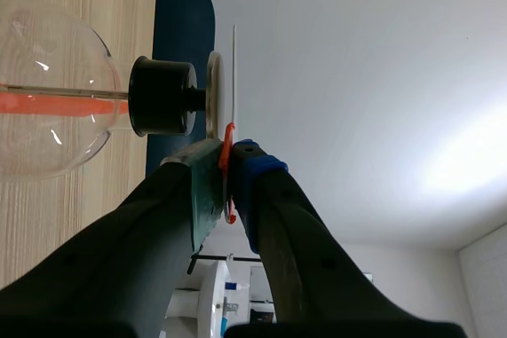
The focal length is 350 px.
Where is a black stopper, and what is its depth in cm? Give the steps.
Location: (165, 98)
Edge pixels: (129, 95), (205, 100)
Apparent span = √((205 − 129)² + (100 − 95)²) = 76 px
Real span ≈ 3.3 cm
Depth = focal length × real span / apparent span = 350 × 3.3 / 76 = 15.2 cm
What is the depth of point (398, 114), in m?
1.334
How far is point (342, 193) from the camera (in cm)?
187.6
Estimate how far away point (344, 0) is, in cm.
97.1
